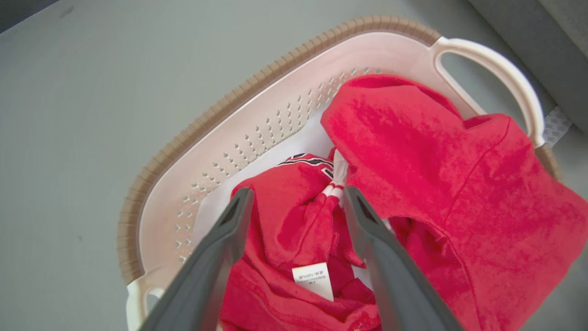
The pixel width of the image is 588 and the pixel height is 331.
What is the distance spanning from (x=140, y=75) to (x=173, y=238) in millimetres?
283

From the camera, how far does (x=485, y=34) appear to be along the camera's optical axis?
0.349 metres

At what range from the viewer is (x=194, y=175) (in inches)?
7.10

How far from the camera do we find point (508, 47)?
0.343 metres

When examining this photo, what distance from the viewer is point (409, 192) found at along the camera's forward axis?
0.170 metres

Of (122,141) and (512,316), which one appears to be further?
(122,141)

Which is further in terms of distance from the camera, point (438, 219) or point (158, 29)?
point (158, 29)

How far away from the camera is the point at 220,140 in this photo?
18.0cm

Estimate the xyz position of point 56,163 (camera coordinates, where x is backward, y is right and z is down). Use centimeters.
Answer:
(-29.5, -33.5, -1.8)

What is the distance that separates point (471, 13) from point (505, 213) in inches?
15.43

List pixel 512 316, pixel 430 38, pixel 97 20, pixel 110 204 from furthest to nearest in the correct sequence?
1. pixel 97 20
2. pixel 110 204
3. pixel 430 38
4. pixel 512 316

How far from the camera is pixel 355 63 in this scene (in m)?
0.211

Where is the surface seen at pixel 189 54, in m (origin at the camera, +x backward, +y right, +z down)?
(-0.327, -0.159, -0.183)

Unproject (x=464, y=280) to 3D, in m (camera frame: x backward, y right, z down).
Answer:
(-0.147, 0.114, 0.071)

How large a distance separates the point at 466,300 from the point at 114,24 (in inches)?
21.55

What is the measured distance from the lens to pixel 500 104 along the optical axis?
331 millimetres

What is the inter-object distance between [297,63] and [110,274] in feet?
1.108

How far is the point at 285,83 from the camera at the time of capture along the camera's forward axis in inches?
7.28

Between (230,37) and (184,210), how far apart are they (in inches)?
11.15

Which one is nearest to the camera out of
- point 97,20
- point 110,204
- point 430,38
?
point 430,38

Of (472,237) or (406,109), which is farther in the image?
(406,109)

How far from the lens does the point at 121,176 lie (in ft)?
0.972

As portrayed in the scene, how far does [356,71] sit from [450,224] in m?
0.161
